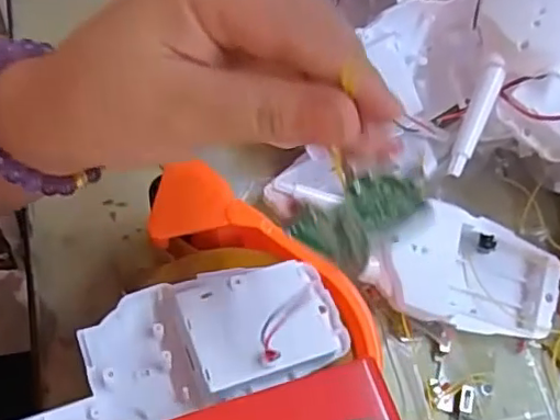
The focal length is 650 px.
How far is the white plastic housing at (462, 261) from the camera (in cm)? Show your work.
Opposite edges: (371, 256), (551, 332)
Actual span ≈ 10.7 cm
Span in pixels = √((551 - 371)² + (332 - 256)²) = 195 px
Distance = focal length · actual span / span in pixels = 650 · 10.7 / 195 = 35.7 cm
